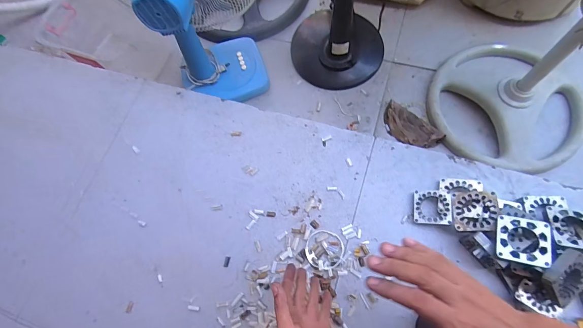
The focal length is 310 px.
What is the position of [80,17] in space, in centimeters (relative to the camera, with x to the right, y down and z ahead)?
(-70.6, -49.0, 103.5)

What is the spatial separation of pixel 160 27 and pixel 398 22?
76.1cm

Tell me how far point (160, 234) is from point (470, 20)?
112.9cm

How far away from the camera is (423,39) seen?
3.315 ft

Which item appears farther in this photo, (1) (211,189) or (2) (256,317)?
(1) (211,189)

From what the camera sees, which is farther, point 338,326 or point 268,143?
point 268,143

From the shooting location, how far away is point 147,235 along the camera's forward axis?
0.661 metres

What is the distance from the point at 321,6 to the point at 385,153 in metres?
0.684

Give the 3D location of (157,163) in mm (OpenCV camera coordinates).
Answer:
(-313, -1, 725)

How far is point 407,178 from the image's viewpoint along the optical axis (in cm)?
65.4

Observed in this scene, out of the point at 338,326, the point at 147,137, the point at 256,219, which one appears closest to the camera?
the point at 338,326

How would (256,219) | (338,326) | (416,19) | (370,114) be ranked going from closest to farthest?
(338,326)
(256,219)
(370,114)
(416,19)

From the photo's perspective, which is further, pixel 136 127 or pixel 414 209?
pixel 136 127

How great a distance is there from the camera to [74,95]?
0.808 meters

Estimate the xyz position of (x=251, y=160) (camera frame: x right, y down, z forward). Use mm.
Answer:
(-91, -9, 701)

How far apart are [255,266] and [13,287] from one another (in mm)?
519

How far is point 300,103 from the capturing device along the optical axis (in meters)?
0.960

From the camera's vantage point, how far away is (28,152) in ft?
2.454

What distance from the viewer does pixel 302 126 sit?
2.359ft

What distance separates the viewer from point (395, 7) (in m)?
1.067

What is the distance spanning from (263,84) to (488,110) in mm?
648

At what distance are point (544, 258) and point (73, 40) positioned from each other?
1.390 m

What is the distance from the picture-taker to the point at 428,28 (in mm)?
1028
